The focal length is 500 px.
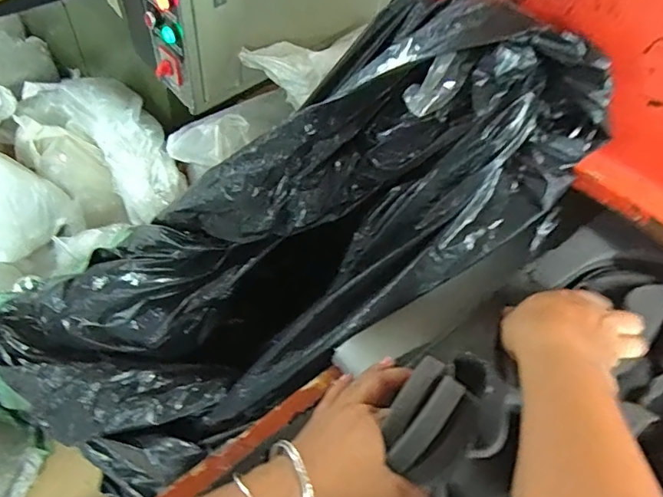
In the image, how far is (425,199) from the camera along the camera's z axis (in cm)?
50.4

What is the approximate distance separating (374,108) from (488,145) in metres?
0.114

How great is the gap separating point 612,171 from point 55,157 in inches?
46.10

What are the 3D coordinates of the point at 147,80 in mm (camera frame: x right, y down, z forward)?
(-515, -472, 1309)

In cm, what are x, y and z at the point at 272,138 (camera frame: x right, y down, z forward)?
(-6.7, -12.0, 53.3)

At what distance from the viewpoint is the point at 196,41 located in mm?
830

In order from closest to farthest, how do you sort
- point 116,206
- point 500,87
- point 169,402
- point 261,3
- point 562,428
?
point 562,428 → point 500,87 → point 169,402 → point 261,3 → point 116,206

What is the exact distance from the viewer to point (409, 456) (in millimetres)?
370

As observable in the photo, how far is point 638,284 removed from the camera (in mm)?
515

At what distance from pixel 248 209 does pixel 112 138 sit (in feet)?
2.299

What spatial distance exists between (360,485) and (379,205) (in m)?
0.281

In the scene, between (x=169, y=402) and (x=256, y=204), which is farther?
(x=169, y=402)

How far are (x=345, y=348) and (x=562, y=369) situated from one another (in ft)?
0.748

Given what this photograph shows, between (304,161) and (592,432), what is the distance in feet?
1.143

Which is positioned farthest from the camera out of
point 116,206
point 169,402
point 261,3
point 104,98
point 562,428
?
point 116,206

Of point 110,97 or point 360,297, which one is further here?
point 110,97

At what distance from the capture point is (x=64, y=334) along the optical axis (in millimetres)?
709

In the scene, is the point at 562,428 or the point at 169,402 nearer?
the point at 562,428

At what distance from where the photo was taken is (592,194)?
1.677ft

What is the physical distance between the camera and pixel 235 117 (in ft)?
3.670

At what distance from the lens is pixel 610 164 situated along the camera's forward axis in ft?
1.613

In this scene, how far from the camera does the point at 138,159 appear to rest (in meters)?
1.065

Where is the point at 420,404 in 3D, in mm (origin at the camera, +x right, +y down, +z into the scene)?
(61, 115, 387)
